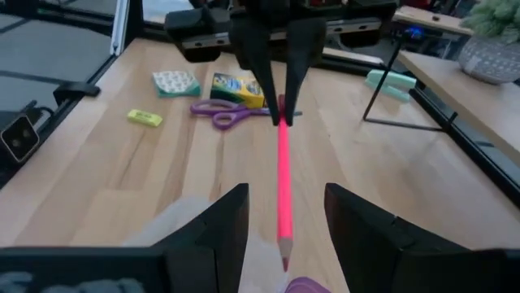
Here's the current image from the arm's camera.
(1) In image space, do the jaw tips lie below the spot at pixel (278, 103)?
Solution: yes
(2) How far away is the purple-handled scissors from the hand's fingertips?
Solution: 0.359 m
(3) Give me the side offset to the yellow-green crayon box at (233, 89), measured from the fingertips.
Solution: left: 0.062 m
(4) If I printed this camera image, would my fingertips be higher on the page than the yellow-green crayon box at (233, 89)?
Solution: no
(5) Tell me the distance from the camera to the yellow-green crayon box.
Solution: 0.477 m
